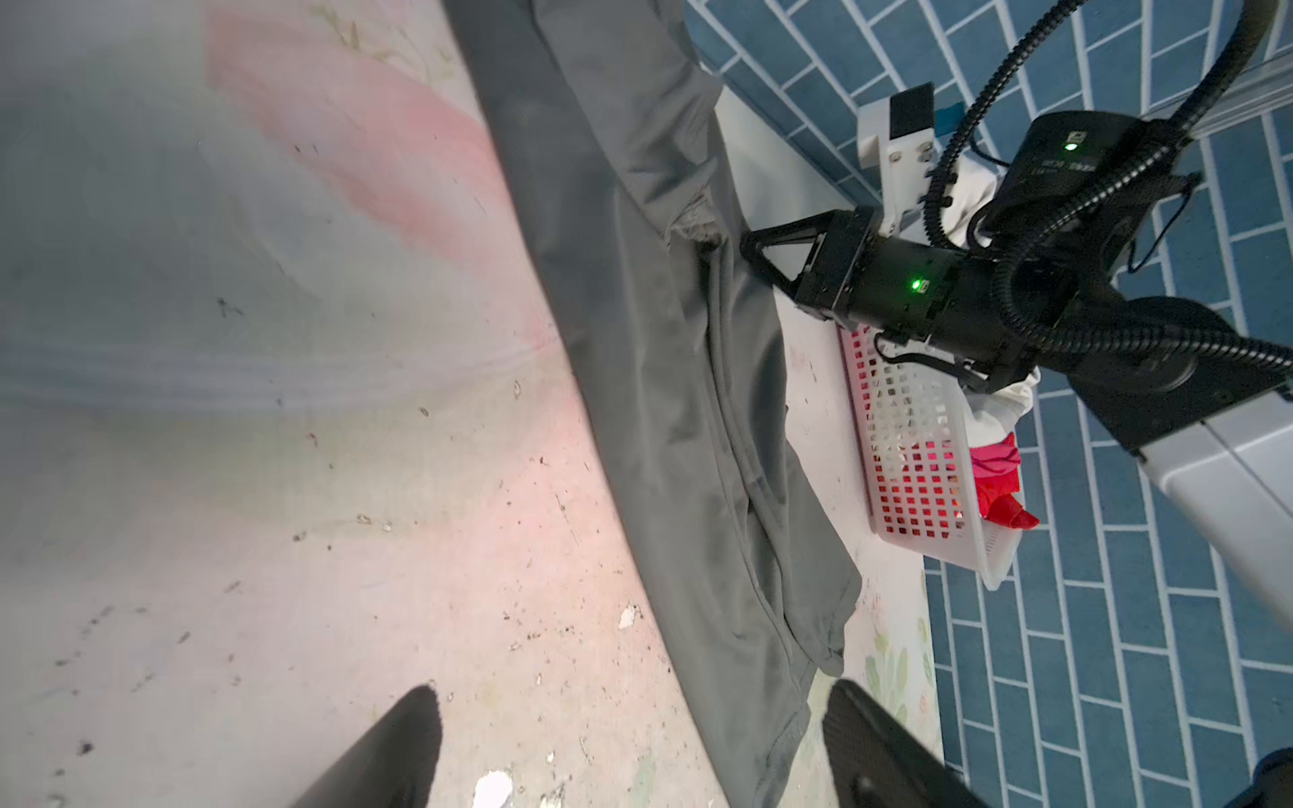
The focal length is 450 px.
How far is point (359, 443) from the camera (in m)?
0.18
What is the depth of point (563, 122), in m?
0.26
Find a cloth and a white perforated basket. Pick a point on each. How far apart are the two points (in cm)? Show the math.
Cloth: at (594, 91), depth ≈ 27.0 cm
White perforated basket: at (909, 402), depth ≈ 45.1 cm
Gap in the image plane ≈ 34.0 cm
Depth gap = 45.1 - 27.0 = 18.1 cm
Total distance = sqrt(gap in the image plane^2 + depth gap^2) = sqrt(34.0^2 + 18.1^2) = 38.5 cm
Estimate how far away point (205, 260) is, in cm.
15.9
